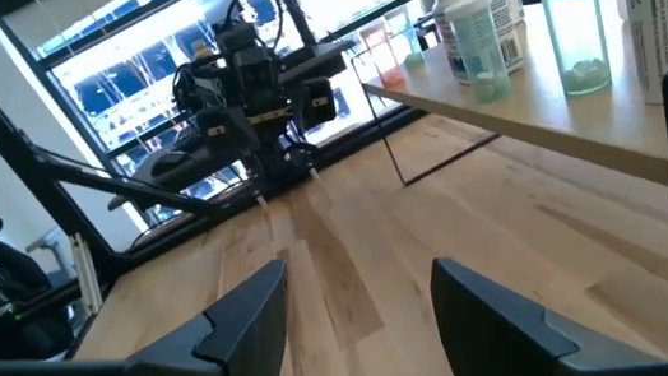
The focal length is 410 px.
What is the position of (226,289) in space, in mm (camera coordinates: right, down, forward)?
(-139, 132, 525)

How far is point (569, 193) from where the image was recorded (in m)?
0.389

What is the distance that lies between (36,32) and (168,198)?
328.3cm

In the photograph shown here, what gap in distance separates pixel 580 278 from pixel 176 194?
0.640 metres

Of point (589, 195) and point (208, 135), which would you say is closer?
point (589, 195)

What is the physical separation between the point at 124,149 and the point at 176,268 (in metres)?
3.286

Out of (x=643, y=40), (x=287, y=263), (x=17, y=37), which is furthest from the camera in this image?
(x=17, y=37)

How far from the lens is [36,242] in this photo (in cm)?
182.0

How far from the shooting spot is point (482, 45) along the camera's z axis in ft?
0.914

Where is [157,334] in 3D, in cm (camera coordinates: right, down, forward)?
(-22.1, 18.3, 50.2)

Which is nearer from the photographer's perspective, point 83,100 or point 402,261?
point 402,261

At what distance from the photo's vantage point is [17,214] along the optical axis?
6.931 ft

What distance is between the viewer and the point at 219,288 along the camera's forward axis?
0.535 m

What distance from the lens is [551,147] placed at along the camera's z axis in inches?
7.95

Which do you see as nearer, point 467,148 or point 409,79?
point 409,79

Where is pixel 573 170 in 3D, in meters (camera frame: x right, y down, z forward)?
(0.241, -0.018, 0.419)

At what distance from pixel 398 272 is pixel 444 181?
0.542 ft

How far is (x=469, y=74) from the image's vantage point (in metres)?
0.281

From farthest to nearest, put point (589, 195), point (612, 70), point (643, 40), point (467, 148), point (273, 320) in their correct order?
point (467, 148) > point (589, 195) > point (612, 70) > point (643, 40) > point (273, 320)

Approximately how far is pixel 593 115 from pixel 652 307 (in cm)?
15.1

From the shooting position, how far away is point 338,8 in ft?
10.506

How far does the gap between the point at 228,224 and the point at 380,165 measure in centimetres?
28.9

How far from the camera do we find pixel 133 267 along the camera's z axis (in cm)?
75.1
